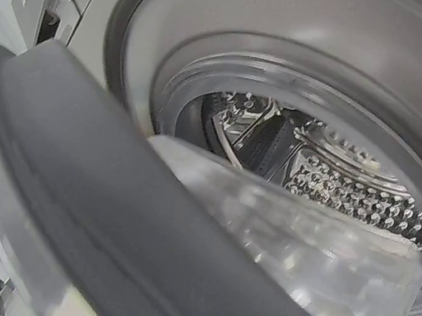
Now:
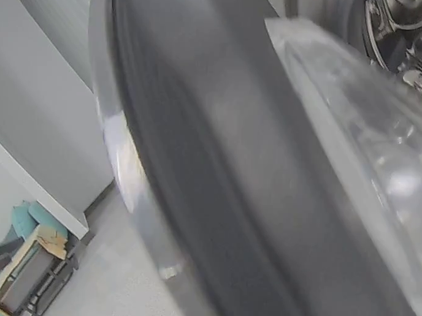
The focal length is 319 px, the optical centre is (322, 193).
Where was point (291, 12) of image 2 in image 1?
[131, 131]
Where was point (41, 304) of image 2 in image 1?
out of view
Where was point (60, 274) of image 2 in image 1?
out of view
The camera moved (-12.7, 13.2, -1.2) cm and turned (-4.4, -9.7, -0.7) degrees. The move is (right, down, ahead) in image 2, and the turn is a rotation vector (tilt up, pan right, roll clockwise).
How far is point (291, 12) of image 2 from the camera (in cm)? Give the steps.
Same point in image 1: (131, 131)
Lens distortion: too large to triangulate
Estimated depth ≈ 38.3 cm
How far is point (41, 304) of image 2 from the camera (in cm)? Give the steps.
Same point in image 1: out of view, so can't triangulate
Estimated depth ≈ 183.4 cm
